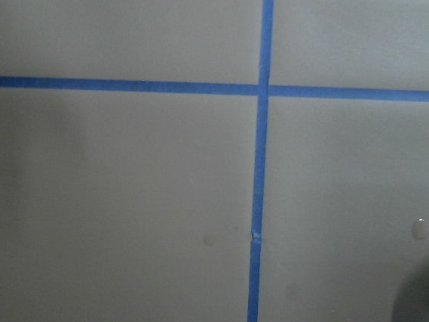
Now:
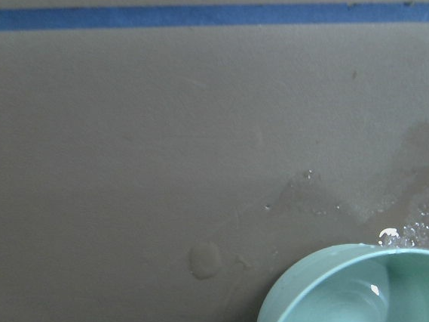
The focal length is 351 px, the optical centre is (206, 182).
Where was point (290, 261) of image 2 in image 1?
out of view
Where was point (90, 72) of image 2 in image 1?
[377, 123]
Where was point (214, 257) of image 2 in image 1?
[426, 227]
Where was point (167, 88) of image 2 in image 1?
[415, 134]
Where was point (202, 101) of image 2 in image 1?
out of view
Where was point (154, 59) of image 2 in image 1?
[410, 118]
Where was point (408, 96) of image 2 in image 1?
out of view
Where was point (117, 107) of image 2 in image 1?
[387, 142]
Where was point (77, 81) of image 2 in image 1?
[370, 126]
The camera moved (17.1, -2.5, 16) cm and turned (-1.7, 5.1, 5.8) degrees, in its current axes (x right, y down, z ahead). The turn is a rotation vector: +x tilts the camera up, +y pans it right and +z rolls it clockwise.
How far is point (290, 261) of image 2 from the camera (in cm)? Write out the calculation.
Match in image 1: out of view, so can't triangulate
Depth by eye ≈ 18.3 cm
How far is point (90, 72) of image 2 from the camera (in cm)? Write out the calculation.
Match in image 1: (377, 123)
Lens distortion: small
Corrected for the turn = (377, 123) rotated by (1.7, -5.1, -5.8) degrees = (334, 100)
Disparity in x = 334 − 90 = 244 px
Pixels from centre = 334 − 206 = 128 px
Depth = (focal length × move right − pixels from centre × move ahead) ÷ disparity = (351 × 17.1 − 128 × 16) ÷ 244 = (6002.1 − 2048) ÷ 244 = 3954.1 ÷ 244 = 16.2 cm
